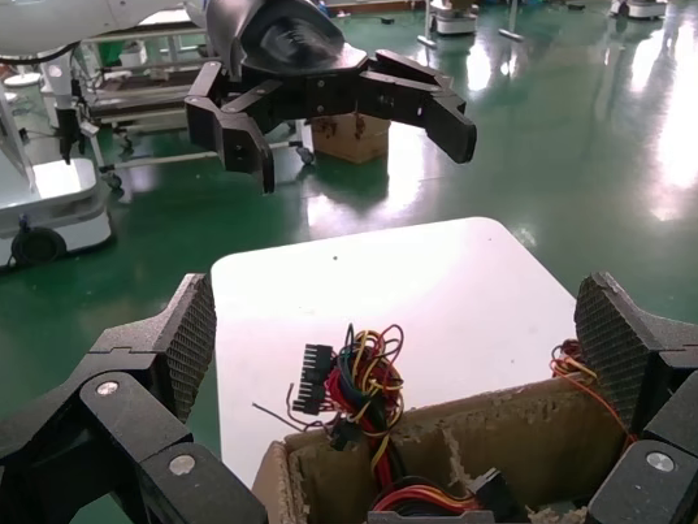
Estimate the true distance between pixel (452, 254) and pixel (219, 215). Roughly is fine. 6 ft
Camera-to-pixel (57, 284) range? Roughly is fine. 7 ft
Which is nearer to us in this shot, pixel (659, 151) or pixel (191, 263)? Pixel (191, 263)
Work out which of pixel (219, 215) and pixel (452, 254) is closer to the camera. Pixel (452, 254)
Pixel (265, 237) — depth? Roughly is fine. 8 ft
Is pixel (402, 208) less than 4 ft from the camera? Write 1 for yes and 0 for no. 0
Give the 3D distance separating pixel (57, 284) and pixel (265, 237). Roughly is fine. 3 ft
